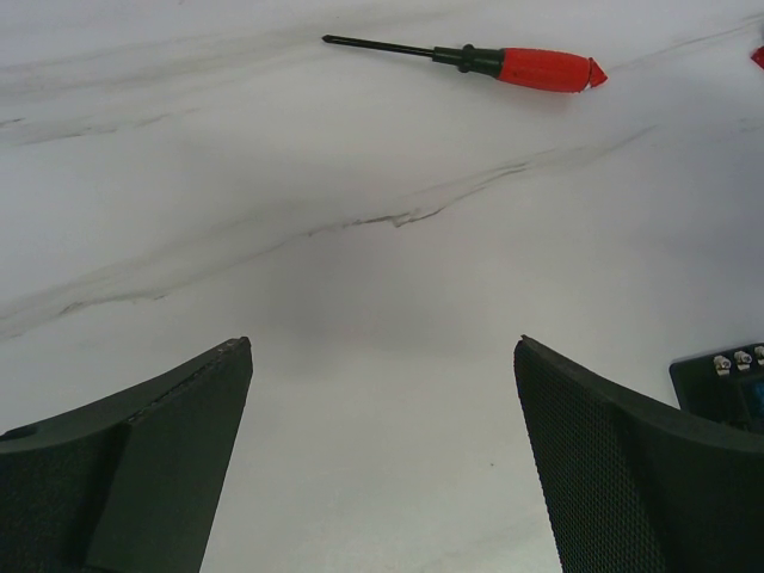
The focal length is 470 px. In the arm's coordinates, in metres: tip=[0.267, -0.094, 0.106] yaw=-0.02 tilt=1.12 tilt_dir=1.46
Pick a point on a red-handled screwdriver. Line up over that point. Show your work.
Red-handled screwdriver: at (544, 71)
Going straight down, the gripper lands at: (336, 366)
Gap right in the image ≈ 0.120 m
Gap up in the image ≈ 0.178 m
Image right, in the arm's axes = (cos(yaw), sin(yaw)) = (cos(-0.02), sin(-0.02)) = (1.000, -0.020)
Image up, in the arm's axes = (-sin(yaw), cos(yaw)) = (0.020, 1.000)
Move = gap right × image right + gap up × image up = 0.120 × (1.000, -0.020) + 0.178 × (0.020, 1.000) = (0.124, 0.176) m
Goal = tip + move = (0.267, -0.094) + (0.124, 0.176) = (0.391, 0.082) m
Distance to move = √(0.124² + 0.176²) = 0.215 m
Lined up to begin with (within 0.02 m)? 0.215 ≥ 0.02, so no
